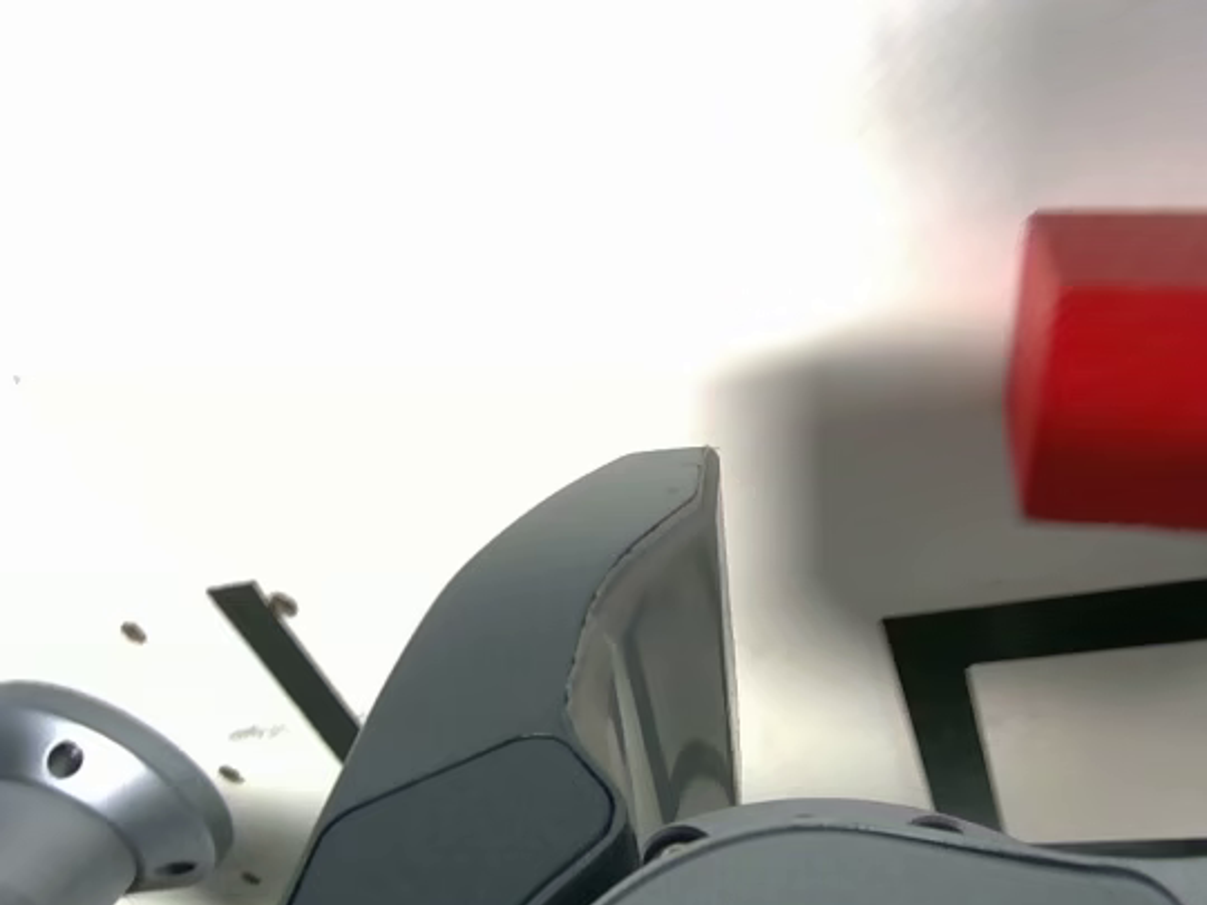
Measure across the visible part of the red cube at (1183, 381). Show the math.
True size ≈ 5.2 cm
Endpoints: (1175, 527), (1194, 213)
Size in pixels = √((1194 - 1175)² + (527 - 213)²) = 315 px
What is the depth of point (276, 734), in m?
0.291
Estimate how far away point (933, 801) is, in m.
0.245
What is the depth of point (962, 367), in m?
0.172
